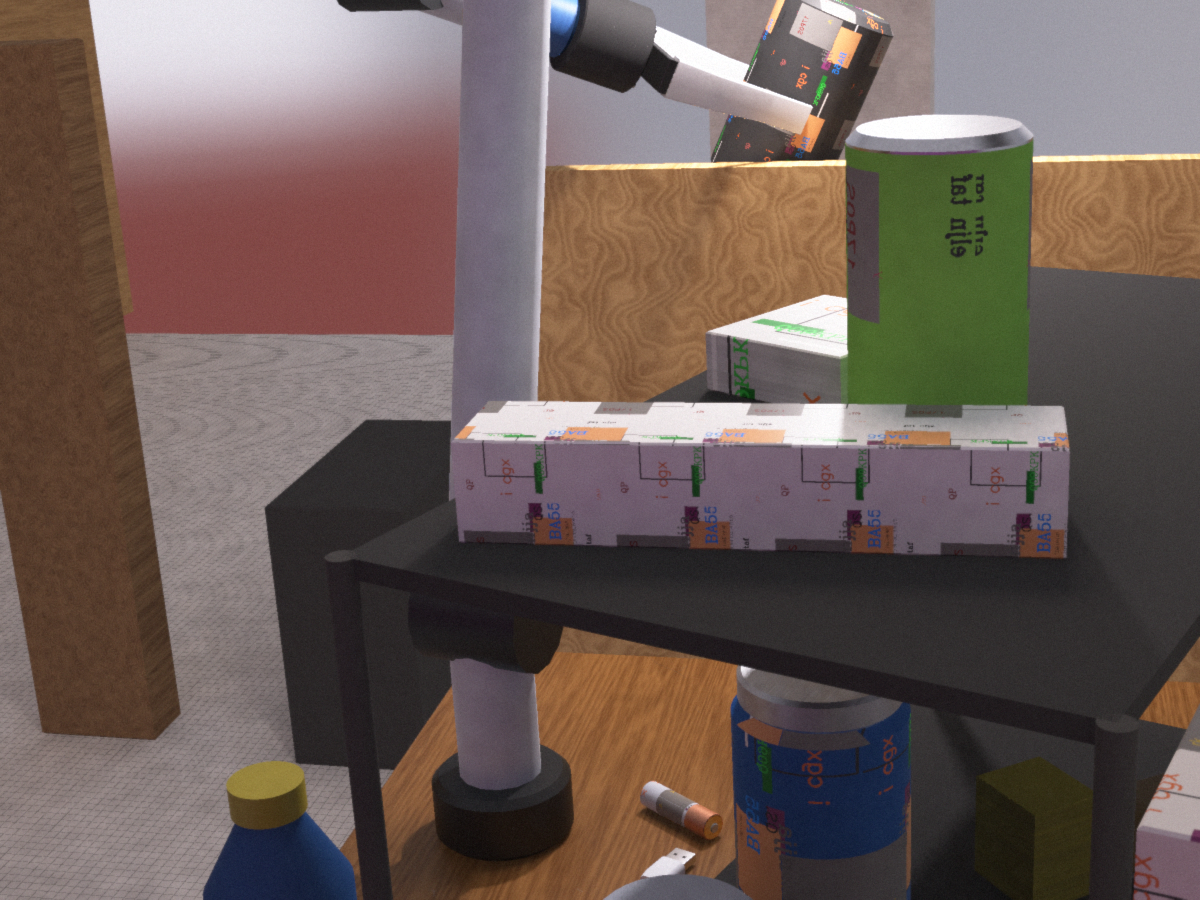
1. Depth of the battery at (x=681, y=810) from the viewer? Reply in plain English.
The camera's distance to the battery at (x=681, y=810) comes out to 0.907 meters.
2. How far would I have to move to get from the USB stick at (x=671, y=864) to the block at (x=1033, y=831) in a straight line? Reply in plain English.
distance from the USB stick at (x=671, y=864) to the block at (x=1033, y=831) is roughly 0.181 meters
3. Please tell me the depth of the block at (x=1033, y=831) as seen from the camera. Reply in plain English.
The block at (x=1033, y=831) sits 0.794 meters from the camera.
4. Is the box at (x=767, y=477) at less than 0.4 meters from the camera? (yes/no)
No
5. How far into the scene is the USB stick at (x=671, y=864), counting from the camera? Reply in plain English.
The camera sees the USB stick at (x=671, y=864) at a depth of 0.866 meters.
